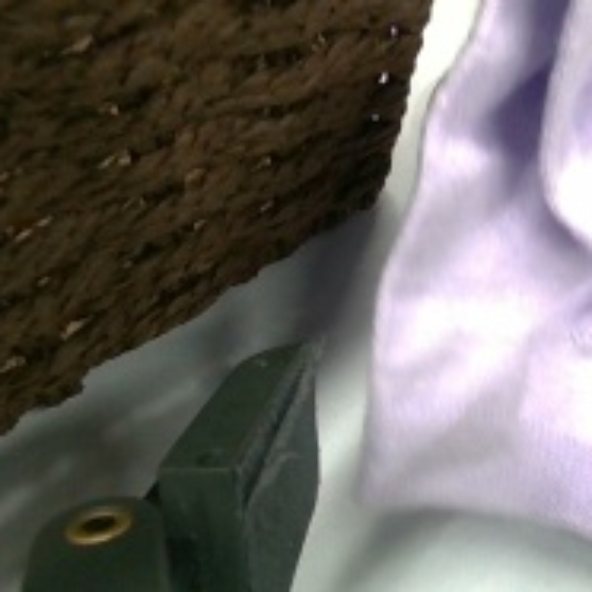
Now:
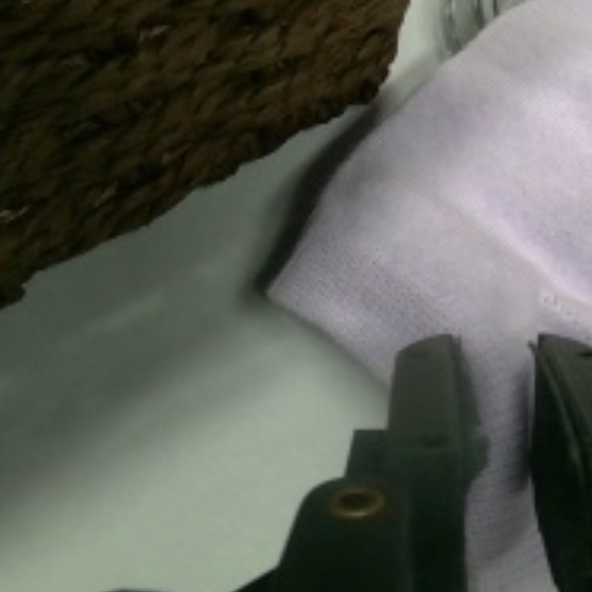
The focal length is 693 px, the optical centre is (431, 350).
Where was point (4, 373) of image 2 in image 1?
[66, 457]
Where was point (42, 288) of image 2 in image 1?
[100, 380]
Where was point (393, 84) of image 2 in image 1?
[389, 191]
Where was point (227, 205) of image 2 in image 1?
[250, 303]
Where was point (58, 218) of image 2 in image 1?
[115, 324]
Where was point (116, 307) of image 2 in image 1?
[158, 395]
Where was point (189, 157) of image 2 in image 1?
[220, 267]
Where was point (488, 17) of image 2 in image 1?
hidden
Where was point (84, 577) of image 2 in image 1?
out of view
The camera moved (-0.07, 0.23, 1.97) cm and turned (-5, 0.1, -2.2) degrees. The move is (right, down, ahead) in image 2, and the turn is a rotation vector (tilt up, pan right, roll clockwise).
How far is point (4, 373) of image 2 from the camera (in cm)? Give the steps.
In image 1: (66, 457)
Lens distortion: small
With the camera's turn undone = (66, 457) rotated by (5, -0.1, 2.2) degrees = (65, 382)
Parallax in x = 65 - 4 = 61 px
Pixels from centre = 65 - 431 = -366 px
Depth = (focal length * move right - pixels from centre * move ahead) / parallax = (693 * (-0.07) - (-366) * 1.97) / 61 = (-48.51 - (-721.02)) / 61 = 672.51 / 61 = 11.0 cm
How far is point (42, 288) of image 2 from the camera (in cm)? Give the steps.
In image 1: (100, 380)
Lens distortion: small
With the camera's turn undone = (100, 380) rotated by (5, -0.1, 2.2) degrees = (98, 307)
Parallax in x = 98 - 42 = 56 px
Pixels from centre = 98 - 431 = -333 px
Depth = (focal length * move right - pixels from centre * move ahead) / parallax = (693 * (-0.07) - (-333) * 1.97) / 56 = (-48.51 - (-656.01)) / 56 = 607.5 / 56 = 10.8 cm
